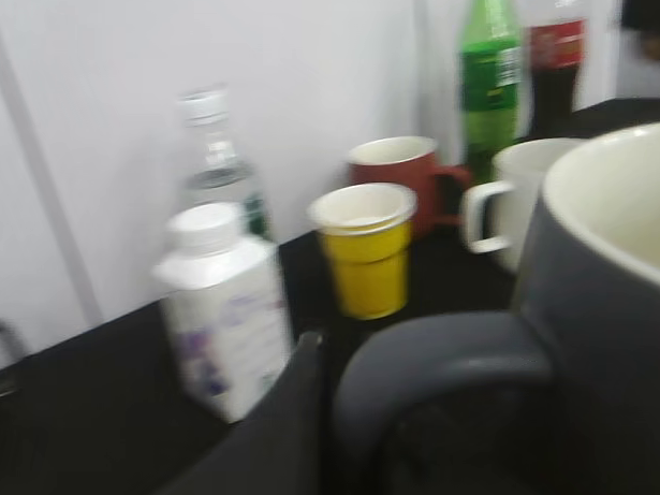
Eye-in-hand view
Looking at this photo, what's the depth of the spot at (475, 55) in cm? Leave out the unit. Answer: 51
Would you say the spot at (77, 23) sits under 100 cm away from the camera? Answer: yes
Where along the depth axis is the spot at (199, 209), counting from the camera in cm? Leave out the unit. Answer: 32
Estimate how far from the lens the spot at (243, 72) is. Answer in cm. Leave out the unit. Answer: 47
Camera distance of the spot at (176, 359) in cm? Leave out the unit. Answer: 38
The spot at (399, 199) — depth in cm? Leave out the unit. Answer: 38
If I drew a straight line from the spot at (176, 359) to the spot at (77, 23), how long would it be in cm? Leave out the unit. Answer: 26
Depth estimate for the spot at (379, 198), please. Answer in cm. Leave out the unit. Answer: 40
